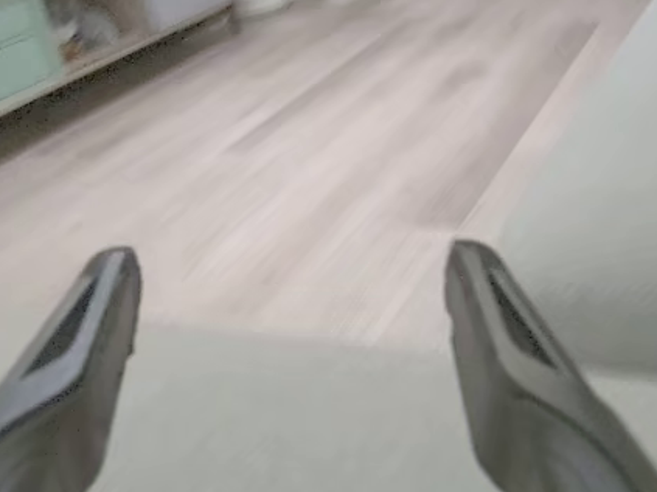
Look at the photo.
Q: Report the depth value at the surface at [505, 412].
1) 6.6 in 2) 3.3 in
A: 2
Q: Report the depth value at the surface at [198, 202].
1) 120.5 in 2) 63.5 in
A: 2
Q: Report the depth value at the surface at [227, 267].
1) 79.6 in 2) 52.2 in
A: 2
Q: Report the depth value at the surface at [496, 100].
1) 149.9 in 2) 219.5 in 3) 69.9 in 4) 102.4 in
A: 3
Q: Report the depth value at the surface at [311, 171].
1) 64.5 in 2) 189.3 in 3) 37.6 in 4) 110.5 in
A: 1
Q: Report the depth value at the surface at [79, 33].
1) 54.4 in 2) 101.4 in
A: 2
